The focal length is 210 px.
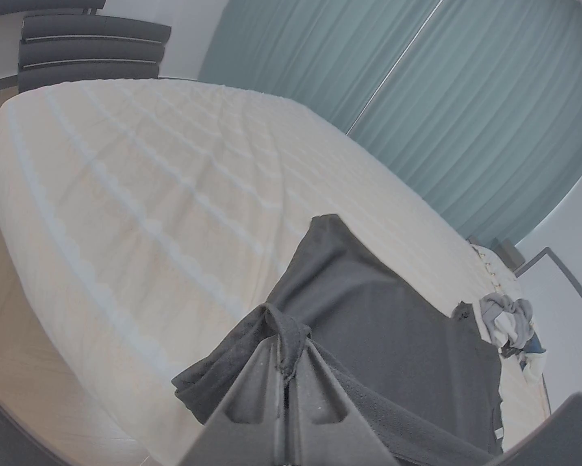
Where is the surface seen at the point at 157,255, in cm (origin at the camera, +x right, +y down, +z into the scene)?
(-12.1, 2.1, 17.0)

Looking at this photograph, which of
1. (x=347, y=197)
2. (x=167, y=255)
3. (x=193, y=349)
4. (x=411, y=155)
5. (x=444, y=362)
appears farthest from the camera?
(x=411, y=155)

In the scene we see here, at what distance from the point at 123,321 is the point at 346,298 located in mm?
220

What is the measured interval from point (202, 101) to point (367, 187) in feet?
1.748

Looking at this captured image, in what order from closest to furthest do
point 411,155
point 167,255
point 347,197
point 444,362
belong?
1. point 167,255
2. point 444,362
3. point 347,197
4. point 411,155

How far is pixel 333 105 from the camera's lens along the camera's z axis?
1.465 metres

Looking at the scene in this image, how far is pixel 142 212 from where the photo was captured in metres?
0.187

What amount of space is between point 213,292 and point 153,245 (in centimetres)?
7.2

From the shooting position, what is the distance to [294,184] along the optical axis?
1.279 ft

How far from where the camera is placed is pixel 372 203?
554mm

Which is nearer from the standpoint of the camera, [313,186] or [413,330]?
[413,330]

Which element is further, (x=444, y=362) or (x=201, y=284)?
(x=444, y=362)

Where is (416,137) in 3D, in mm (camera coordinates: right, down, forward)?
(914, -688, 1321)

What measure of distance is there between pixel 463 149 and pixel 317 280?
1684mm

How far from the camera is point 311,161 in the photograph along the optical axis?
1.724 feet

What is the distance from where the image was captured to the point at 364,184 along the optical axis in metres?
0.634

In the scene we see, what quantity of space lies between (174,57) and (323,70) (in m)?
1.364

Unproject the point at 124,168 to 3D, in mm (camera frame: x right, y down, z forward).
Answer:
(-200, -77, 206)

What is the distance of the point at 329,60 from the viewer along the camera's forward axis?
1301 millimetres

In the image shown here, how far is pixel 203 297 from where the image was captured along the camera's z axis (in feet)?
0.560

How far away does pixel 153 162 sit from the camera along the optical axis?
23.8 cm

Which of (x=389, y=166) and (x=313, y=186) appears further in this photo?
(x=389, y=166)

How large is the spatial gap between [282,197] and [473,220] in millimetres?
1840
